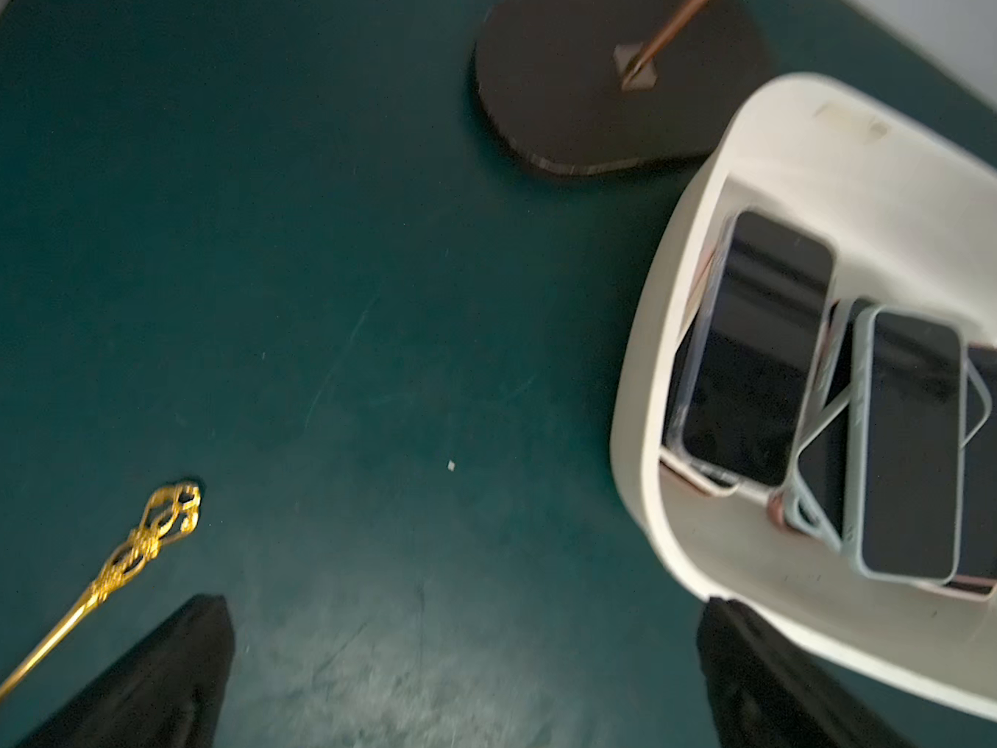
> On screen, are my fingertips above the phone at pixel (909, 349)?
No.
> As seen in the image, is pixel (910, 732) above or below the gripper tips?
Below.
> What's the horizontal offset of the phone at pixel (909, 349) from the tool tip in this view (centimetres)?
Right by 28.8 cm.
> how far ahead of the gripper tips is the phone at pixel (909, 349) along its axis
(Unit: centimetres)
22.4 cm.
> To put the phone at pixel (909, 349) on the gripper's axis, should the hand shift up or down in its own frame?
Down.
